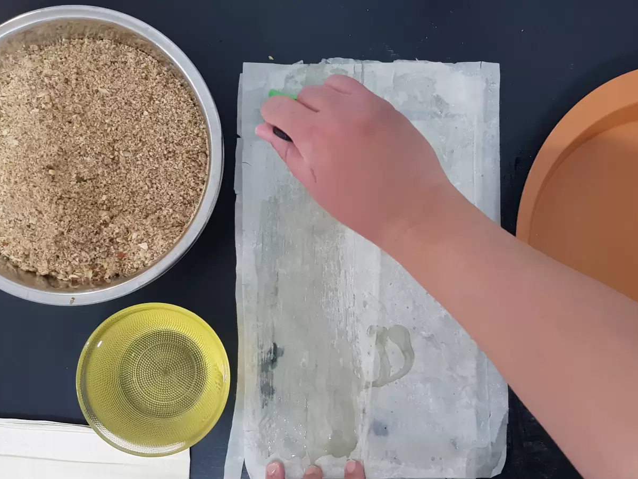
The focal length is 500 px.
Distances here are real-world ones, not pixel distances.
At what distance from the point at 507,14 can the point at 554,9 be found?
0.06 meters

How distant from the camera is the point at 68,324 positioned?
603mm

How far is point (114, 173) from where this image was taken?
0.56 meters

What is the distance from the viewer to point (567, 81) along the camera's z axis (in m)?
0.59

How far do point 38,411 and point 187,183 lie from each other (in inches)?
12.5

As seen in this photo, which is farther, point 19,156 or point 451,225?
point 19,156

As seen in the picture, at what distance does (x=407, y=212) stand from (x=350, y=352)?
0.22m

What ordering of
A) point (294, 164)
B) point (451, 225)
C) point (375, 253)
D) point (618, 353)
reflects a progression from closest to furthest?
point (618, 353)
point (451, 225)
point (294, 164)
point (375, 253)

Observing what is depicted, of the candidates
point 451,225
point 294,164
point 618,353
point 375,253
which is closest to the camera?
point 618,353

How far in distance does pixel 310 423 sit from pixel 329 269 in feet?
0.59

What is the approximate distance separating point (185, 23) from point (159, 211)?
24 cm

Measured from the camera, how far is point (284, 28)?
2.01 feet

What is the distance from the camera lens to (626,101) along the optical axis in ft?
1.73

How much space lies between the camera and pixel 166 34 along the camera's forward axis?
2.06 feet

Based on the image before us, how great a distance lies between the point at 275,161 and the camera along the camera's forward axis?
604 mm

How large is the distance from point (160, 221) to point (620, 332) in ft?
1.45

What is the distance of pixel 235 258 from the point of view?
599 mm

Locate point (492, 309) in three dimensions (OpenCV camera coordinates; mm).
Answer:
(131, 53, 369)

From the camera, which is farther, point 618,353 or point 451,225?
point 451,225

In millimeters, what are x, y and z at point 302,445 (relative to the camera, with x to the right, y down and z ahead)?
(-19, 239, 585)

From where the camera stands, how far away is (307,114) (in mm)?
483

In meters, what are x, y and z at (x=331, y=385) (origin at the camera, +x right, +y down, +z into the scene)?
(0.02, 0.17, 0.59)

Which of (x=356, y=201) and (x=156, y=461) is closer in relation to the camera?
(x=356, y=201)
